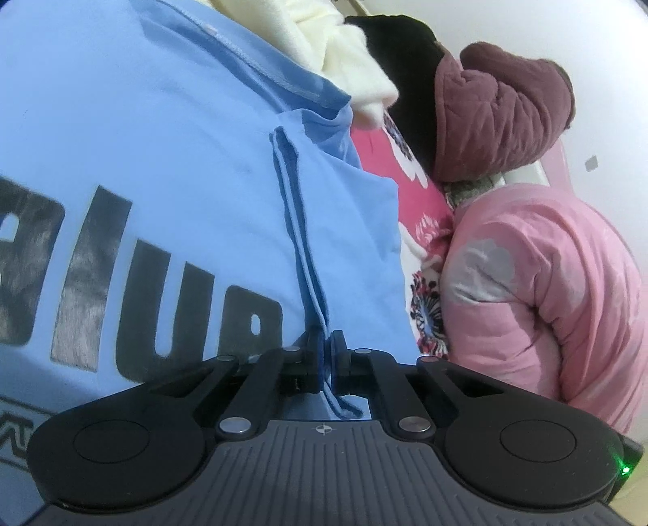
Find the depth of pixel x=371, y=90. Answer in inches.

About 9.4 inches.

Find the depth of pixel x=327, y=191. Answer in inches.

About 8.1 inches.

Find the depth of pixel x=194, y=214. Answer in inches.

About 4.6 inches.

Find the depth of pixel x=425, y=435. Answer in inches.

About 2.3 inches.

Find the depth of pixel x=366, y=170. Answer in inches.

About 12.2 inches.

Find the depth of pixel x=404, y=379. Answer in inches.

About 3.3 inches.

